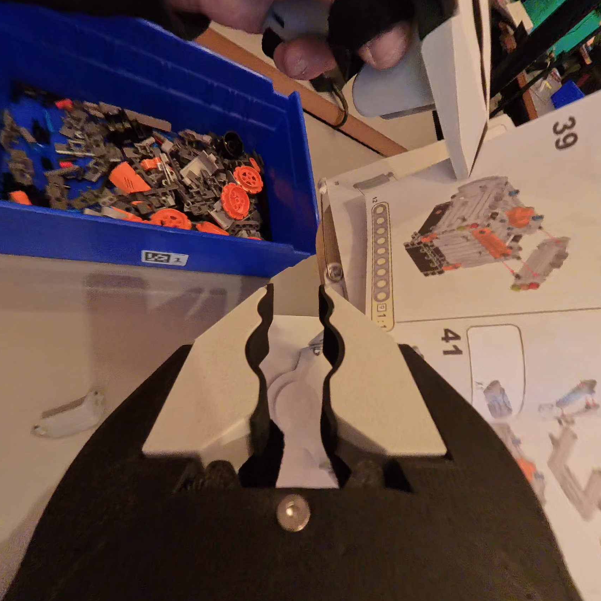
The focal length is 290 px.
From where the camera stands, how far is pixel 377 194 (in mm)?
180

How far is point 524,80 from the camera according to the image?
1.693 metres

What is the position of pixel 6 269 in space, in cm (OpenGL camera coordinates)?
(-25.4, 2.6, -24.3)

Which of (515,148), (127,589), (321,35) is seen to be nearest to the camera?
(127,589)

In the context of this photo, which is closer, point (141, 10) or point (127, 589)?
point (127, 589)

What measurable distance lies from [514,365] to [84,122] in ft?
1.427

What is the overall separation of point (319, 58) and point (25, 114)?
1.016 feet

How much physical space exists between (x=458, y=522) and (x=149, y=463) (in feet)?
0.197

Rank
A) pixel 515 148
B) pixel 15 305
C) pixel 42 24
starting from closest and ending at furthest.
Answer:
pixel 515 148, pixel 15 305, pixel 42 24

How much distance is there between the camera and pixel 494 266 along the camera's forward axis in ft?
0.417

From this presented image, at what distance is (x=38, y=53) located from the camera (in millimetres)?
279

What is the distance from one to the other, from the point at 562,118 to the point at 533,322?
9.5 centimetres

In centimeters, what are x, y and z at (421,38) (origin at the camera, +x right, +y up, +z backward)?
(5.1, 11.1, -12.8)

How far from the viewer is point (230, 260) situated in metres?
0.299

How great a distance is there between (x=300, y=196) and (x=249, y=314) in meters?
0.254

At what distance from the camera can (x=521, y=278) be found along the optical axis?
4.74 inches

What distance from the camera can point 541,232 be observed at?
12.4 cm

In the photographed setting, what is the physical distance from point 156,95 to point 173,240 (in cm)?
20.5

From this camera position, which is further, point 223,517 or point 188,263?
point 188,263

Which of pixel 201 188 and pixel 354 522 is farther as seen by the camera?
pixel 201 188

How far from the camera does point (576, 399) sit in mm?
116

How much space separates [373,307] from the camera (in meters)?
0.149

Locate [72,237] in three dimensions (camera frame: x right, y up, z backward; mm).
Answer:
(-179, 49, -223)
